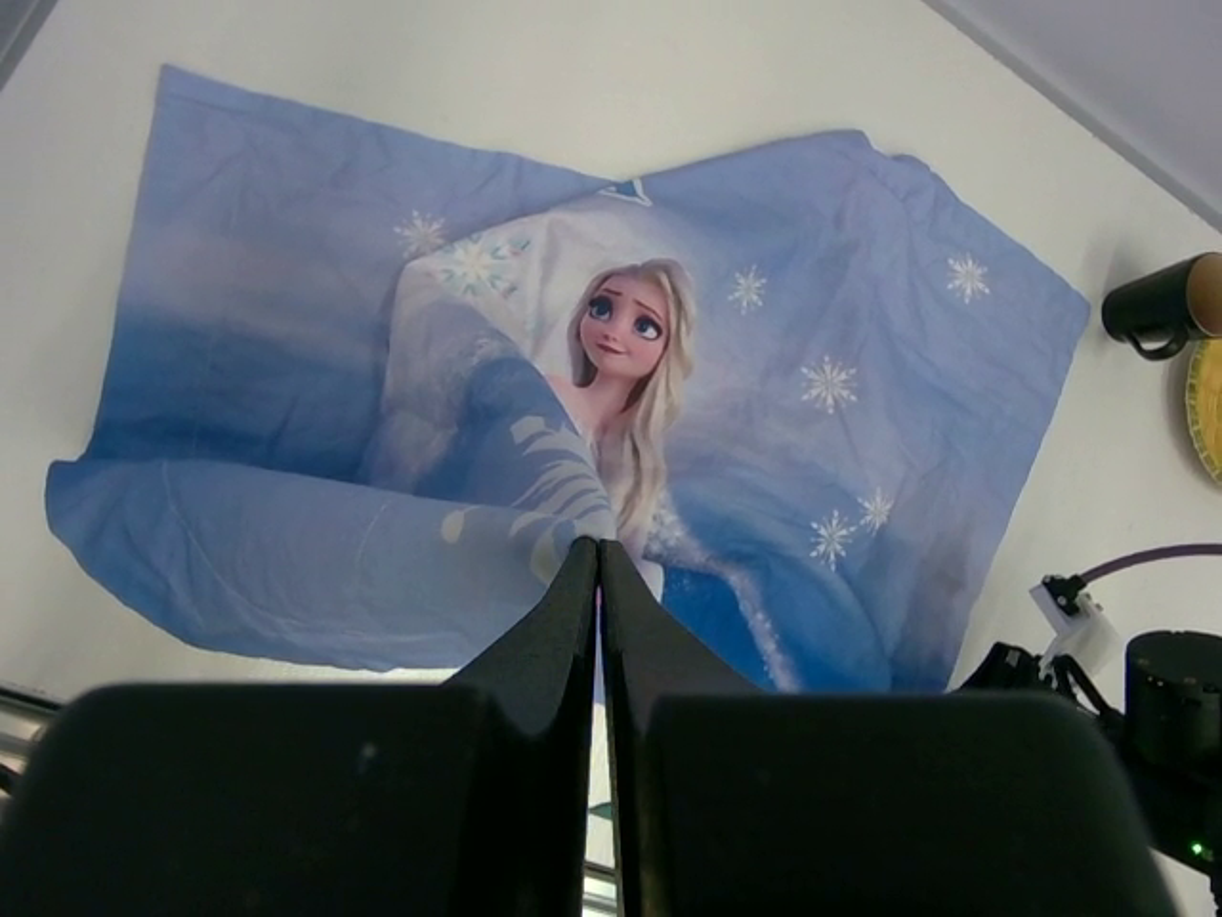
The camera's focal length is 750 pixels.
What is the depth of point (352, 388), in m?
0.444
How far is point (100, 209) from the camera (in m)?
0.408
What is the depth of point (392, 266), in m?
0.455
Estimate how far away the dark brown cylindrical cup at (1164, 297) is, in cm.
61.5
